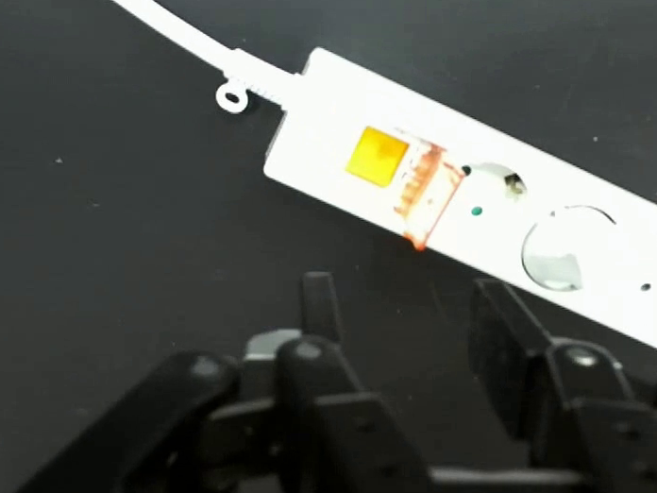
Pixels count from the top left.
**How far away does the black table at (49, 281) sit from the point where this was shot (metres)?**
0.343 metres

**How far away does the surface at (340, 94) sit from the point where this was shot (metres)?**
0.289 metres

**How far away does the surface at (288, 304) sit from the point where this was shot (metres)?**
0.347 metres

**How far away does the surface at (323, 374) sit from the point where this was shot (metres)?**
0.121 metres

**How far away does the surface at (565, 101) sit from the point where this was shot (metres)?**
0.303 metres

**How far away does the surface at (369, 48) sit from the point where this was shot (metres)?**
0.293 metres

